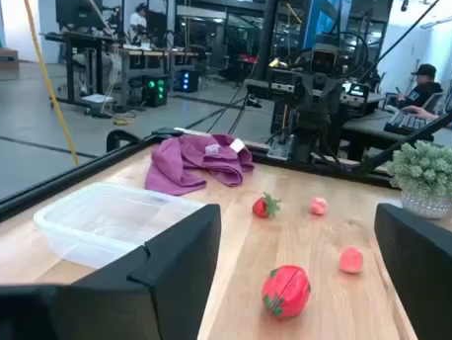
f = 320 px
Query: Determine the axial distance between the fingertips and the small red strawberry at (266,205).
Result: Around 0.368 meters
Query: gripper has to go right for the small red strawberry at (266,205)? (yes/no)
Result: No
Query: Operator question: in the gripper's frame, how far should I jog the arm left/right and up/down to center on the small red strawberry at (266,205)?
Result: 0.018 meters to the left, 0.182 meters down
